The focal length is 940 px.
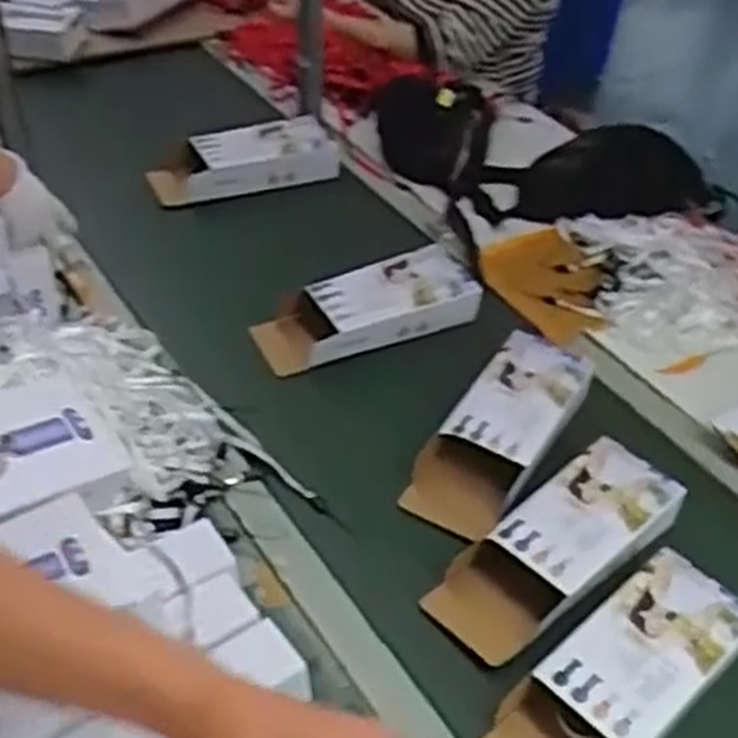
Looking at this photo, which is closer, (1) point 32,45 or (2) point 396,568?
(2) point 396,568

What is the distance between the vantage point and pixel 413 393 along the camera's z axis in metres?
1.001

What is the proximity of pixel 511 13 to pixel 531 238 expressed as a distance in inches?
21.68

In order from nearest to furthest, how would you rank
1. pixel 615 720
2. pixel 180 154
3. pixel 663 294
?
1. pixel 615 720
2. pixel 663 294
3. pixel 180 154

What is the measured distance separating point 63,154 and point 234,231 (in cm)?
27.4

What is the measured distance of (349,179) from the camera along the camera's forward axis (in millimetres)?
1334

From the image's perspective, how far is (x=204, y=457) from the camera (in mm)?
910

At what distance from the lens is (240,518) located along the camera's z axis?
891 millimetres

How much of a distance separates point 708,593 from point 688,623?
38mm

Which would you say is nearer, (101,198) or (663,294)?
(663,294)

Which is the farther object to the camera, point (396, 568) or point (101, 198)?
point (101, 198)

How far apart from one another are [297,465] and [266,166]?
505 millimetres

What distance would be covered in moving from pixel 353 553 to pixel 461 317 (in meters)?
0.334

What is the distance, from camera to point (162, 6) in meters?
1.588

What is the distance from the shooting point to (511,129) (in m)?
1.497

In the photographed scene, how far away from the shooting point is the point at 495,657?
0.779 m

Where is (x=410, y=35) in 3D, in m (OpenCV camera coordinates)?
(0.069, -0.551, 1.552)

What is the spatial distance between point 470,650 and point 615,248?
604 millimetres

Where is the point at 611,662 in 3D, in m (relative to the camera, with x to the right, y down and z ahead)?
(0.190, 0.230, 0.734)

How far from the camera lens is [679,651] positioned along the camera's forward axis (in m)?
0.744

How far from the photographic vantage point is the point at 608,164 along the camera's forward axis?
130.8 centimetres

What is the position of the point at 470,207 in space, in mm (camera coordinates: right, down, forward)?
(135, -217, 1256)

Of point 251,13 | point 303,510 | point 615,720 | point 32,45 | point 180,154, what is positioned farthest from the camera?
point 251,13
